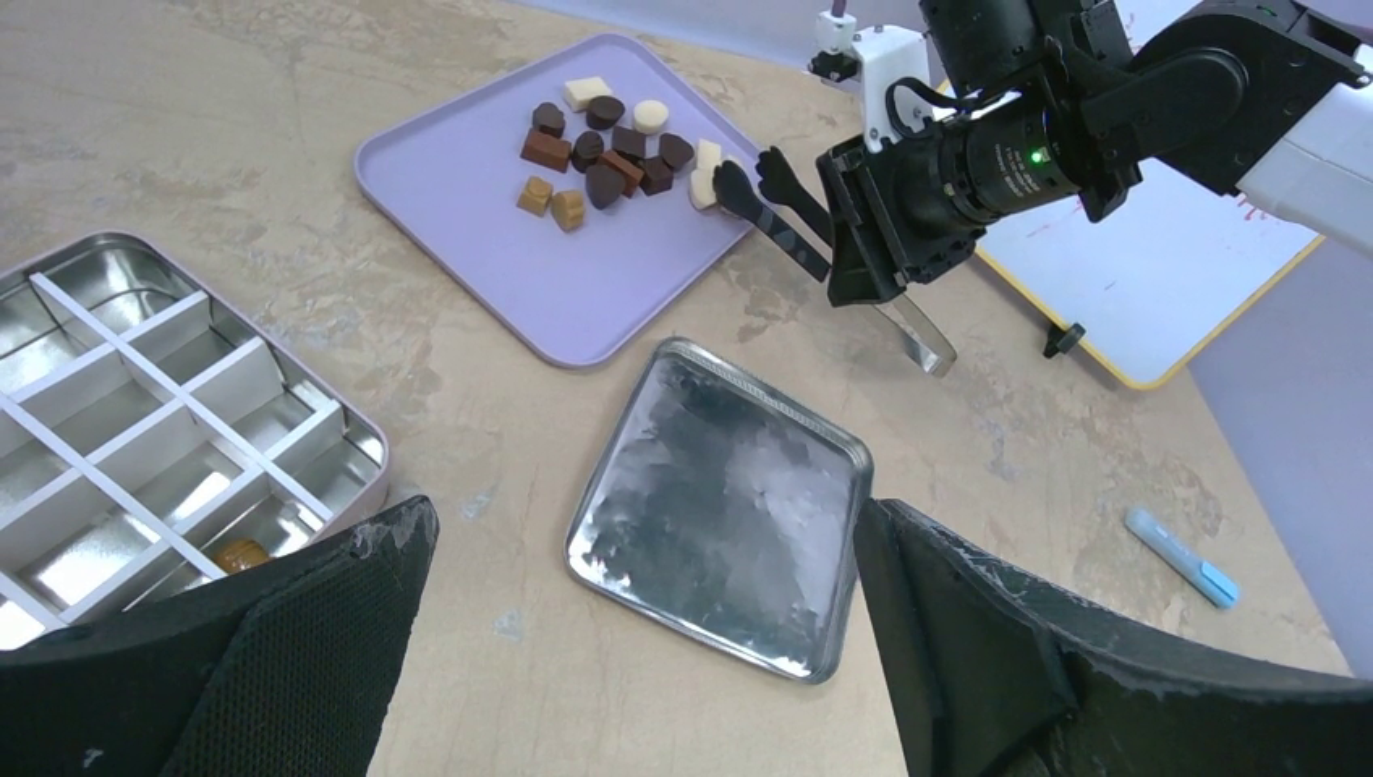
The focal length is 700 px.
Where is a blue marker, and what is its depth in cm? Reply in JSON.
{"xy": [1194, 567], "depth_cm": 60.5}
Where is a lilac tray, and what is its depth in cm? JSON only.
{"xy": [573, 287], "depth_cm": 49.0}
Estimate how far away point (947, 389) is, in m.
0.60
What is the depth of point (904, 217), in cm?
41.5
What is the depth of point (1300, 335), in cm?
71.1
